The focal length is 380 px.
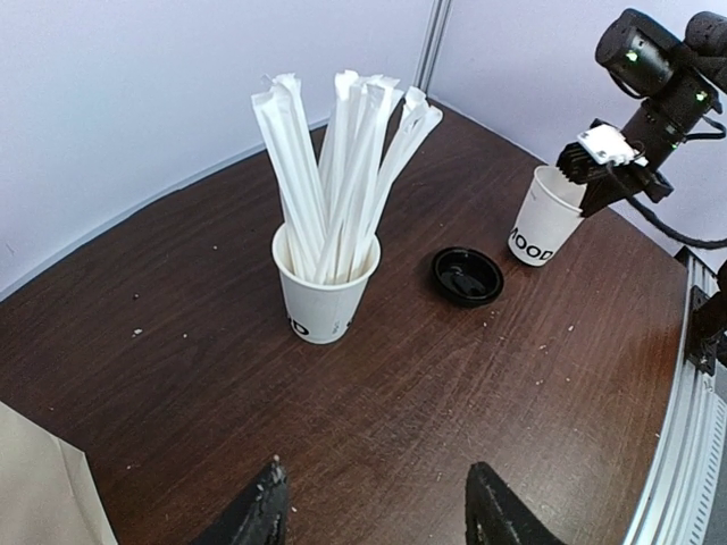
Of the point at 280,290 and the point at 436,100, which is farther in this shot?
the point at 436,100

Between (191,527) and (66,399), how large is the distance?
0.594ft

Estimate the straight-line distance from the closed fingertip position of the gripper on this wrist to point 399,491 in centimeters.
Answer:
24.1

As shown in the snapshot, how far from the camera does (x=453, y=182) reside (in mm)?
592

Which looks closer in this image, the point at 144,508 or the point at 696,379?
the point at 144,508

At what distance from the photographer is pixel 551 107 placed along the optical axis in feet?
2.212

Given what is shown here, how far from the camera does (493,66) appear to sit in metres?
0.708

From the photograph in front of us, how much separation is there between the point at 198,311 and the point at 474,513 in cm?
36.2

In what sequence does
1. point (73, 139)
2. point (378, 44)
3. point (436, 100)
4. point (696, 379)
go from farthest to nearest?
point (436, 100) → point (378, 44) → point (696, 379) → point (73, 139)

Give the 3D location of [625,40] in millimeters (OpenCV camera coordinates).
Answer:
(220, -213, 237)

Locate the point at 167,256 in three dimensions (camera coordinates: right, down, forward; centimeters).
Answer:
(-24.7, -3.4, 41.3)

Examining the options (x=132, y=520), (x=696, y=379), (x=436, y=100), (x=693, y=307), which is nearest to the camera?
(x=132, y=520)

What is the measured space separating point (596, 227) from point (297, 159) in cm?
55.8

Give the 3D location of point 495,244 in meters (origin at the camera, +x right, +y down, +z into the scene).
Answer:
(0.171, -0.055, 0.514)

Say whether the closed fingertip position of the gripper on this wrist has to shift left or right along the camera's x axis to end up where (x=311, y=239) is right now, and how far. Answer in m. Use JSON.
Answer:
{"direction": "left", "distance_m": 0.050}

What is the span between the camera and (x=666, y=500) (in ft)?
0.997

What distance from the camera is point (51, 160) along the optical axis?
12.85 inches

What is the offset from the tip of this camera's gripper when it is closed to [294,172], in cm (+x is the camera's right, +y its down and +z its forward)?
(-5.9, -13.6, 17.8)

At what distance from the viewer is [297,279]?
0.285m

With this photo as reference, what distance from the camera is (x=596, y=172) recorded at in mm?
299

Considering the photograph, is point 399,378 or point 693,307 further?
point 693,307

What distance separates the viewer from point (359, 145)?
26.2cm

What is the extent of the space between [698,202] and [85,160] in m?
1.024

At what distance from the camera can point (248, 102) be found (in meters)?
0.524

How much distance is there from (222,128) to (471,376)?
48.8 cm

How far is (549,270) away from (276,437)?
41.2 centimetres

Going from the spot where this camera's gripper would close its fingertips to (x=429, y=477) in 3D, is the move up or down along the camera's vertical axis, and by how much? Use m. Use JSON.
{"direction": "down", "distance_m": 0.119}
